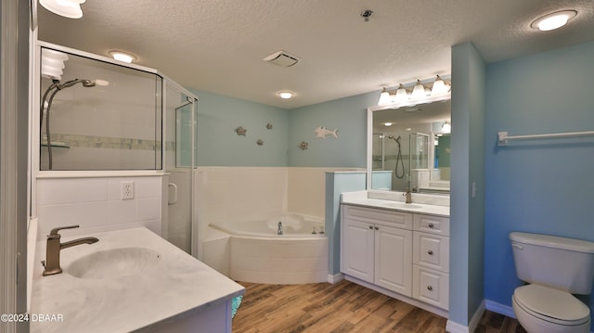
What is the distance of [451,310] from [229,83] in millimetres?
3060

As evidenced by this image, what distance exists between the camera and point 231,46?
2139 millimetres

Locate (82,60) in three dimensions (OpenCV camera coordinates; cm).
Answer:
(-146, -72, 182)

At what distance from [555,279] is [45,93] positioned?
3.86 meters

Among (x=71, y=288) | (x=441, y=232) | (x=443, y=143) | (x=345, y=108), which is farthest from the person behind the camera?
(x=345, y=108)

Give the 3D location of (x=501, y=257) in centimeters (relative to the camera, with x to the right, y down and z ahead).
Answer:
(181, 80, 236)

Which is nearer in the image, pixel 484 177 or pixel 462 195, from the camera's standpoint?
pixel 462 195

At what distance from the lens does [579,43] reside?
6.63 feet

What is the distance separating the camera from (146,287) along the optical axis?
92 centimetres

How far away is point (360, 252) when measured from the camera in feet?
9.18

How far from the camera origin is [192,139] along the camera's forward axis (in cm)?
275

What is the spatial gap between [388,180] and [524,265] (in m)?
1.44

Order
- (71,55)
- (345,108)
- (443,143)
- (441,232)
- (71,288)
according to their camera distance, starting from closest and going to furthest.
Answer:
(71,288) → (71,55) → (441,232) → (443,143) → (345,108)

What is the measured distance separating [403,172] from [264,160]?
204cm

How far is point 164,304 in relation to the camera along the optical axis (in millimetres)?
817

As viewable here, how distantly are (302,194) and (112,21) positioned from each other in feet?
9.95

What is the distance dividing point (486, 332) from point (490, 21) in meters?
2.27

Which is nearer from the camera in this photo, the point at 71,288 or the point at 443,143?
the point at 71,288

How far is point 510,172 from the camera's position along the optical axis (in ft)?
7.61

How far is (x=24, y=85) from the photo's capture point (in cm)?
51

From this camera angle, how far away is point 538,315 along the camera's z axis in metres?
1.63

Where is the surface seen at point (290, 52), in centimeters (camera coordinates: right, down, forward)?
(-5, -95, 223)

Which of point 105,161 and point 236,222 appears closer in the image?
point 105,161
